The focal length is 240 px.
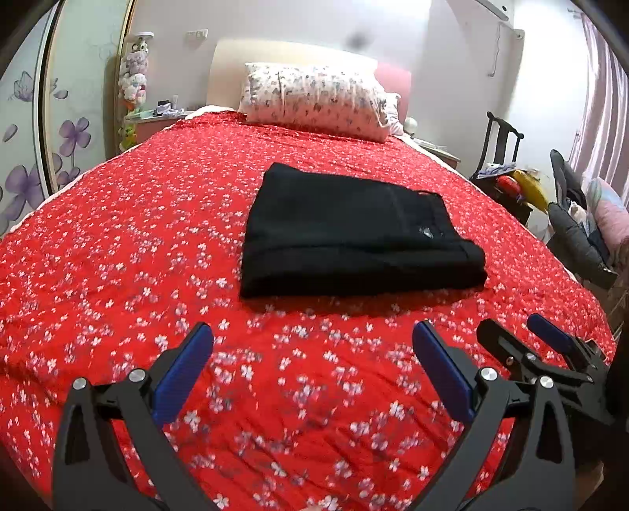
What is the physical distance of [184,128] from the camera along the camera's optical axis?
789 mm

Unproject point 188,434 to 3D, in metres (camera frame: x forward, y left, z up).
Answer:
(0.096, 0.072, -0.102)

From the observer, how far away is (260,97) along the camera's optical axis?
89.3cm

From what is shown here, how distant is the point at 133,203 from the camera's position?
312mm

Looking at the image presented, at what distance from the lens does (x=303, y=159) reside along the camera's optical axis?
60.8 cm

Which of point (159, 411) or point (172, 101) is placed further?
point (172, 101)

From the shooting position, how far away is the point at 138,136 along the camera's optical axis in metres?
1.176

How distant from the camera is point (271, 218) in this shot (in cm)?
26.9

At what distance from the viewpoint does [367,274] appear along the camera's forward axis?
219 millimetres

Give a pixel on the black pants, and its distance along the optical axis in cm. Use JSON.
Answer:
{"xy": [354, 232], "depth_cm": 25.2}

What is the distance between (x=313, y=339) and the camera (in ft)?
0.597

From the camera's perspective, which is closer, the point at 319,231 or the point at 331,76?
the point at 319,231

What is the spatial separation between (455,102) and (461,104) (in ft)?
0.283

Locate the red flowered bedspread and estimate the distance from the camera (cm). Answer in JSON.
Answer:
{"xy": [129, 251], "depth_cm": 22.3}

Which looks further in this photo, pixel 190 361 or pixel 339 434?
pixel 339 434

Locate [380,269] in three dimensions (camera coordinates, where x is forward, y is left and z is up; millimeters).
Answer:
(220, -63, -12)

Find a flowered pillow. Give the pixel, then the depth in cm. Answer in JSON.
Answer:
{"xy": [315, 100], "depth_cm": 90.7}

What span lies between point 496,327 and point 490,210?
694 millimetres

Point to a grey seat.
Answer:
(577, 236)

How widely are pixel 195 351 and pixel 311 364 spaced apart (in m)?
0.084
